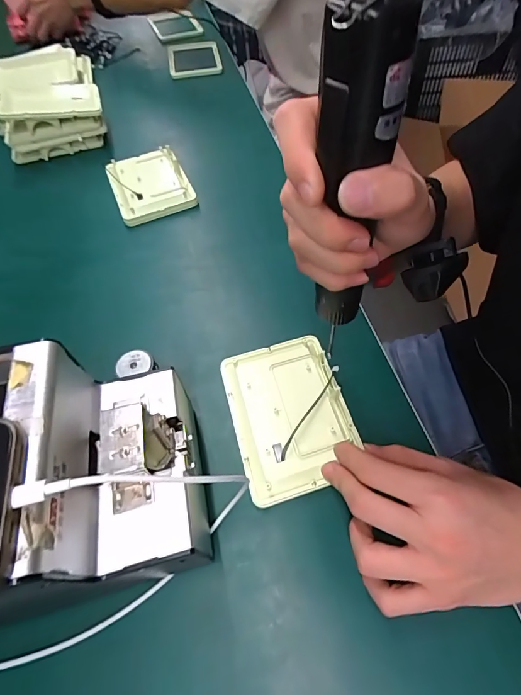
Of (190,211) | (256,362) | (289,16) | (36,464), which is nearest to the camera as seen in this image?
(36,464)

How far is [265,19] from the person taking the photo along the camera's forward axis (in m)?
0.66

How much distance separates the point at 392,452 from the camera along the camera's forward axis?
0.31 m

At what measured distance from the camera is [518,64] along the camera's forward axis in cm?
141.9

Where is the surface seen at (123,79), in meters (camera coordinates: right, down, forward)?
(-0.269, -0.527, 0.729)

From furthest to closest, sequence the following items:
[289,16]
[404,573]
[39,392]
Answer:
[289,16] → [404,573] → [39,392]

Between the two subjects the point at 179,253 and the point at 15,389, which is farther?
the point at 179,253

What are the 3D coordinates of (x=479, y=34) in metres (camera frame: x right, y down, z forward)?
(0.860, -1.230, 1.360)

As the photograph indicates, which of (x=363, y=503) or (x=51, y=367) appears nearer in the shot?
(x=51, y=367)

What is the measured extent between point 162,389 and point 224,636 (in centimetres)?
17.4

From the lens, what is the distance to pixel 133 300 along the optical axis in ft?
1.42

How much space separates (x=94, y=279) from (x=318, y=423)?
11.93 inches

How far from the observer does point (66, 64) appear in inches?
24.53

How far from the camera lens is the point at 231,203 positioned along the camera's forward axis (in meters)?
0.50

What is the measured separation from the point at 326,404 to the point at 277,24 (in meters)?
0.74

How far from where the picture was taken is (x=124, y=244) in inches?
19.10

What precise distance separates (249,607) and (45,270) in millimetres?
409

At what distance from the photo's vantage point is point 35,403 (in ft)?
0.72

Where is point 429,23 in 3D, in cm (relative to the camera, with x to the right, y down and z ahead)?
(72.9, -140.0, 150.2)

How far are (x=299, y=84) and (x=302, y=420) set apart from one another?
0.78m

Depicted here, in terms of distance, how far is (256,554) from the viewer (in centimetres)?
30.5

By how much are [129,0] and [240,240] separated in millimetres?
582

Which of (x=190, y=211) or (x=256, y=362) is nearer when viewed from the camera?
(x=256, y=362)
